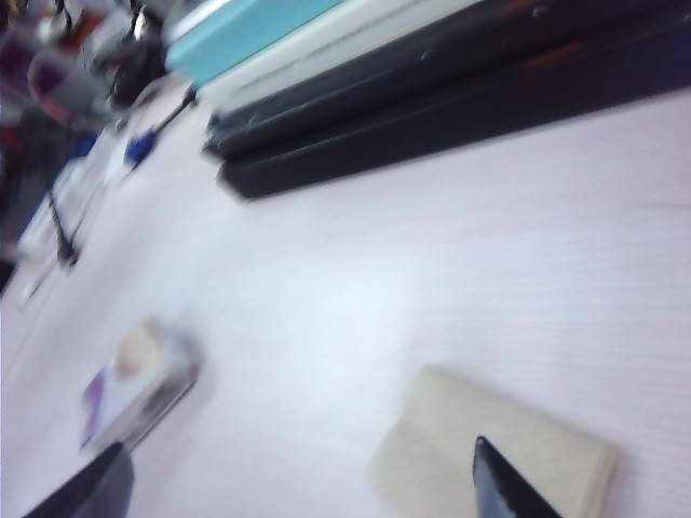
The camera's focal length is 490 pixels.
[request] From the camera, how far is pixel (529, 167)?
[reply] 8.5 inches.
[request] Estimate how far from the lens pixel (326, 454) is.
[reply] 8.5 inches.
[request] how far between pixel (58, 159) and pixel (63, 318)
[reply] 15.1 inches.
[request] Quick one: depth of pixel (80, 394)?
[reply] 15.3 inches.
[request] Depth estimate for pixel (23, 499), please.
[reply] 14.4 inches.
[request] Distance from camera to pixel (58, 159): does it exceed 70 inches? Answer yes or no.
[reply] No.
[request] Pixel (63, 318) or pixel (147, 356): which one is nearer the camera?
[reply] Pixel (147, 356).
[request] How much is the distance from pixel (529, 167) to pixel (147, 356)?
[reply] 9.1 inches.
